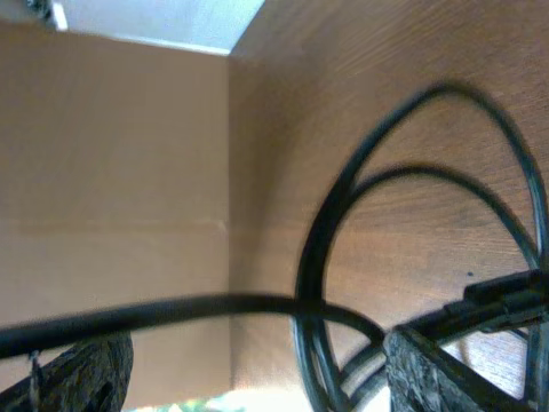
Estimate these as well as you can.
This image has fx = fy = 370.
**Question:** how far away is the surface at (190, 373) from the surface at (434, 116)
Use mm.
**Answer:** Approx. 758 mm.

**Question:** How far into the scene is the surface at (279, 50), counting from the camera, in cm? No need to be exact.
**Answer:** Approx. 62 cm.

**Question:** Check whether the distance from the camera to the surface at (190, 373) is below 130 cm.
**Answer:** Yes.

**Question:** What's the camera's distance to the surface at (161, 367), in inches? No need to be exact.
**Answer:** Approx. 32 in.

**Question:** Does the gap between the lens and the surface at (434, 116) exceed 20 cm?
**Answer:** Yes.

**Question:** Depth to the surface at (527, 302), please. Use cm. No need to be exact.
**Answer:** Approx. 15 cm.

